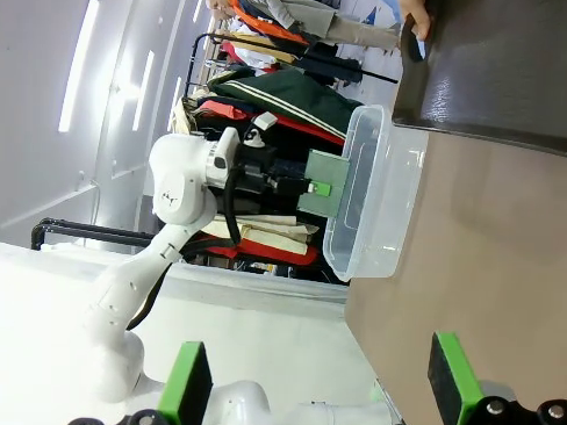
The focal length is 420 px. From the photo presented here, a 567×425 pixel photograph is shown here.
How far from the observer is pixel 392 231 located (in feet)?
2.41

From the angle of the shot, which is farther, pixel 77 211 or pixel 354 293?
pixel 77 211

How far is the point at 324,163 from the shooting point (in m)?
0.77

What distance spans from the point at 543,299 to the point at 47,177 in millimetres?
3284

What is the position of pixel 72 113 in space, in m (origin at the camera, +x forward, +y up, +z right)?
(3.143, 0.836, -1.773)

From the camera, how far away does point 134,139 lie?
5.30 meters

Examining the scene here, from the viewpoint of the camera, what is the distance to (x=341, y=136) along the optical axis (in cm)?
185.3

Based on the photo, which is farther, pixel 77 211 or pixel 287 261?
pixel 77 211

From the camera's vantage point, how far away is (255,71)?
1.91 meters

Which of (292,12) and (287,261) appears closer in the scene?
(287,261)

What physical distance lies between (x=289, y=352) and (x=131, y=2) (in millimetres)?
3783

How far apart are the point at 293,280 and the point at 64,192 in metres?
2.21

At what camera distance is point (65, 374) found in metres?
1.90

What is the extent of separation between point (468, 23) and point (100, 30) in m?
3.65

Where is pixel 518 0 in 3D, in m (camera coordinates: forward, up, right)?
(0.345, 0.223, 0.238)

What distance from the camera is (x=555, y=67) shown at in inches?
11.47

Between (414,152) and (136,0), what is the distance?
4289 mm

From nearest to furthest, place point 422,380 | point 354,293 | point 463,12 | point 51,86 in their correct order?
1. point 463,12
2. point 422,380
3. point 354,293
4. point 51,86

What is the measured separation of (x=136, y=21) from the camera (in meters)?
4.18

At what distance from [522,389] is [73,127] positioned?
11.972ft

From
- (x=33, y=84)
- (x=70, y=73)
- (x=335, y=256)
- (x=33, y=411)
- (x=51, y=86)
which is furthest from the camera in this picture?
(x=70, y=73)

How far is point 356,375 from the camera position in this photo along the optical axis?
2055mm

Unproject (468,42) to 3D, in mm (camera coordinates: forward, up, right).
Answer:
(436, 205, 217)
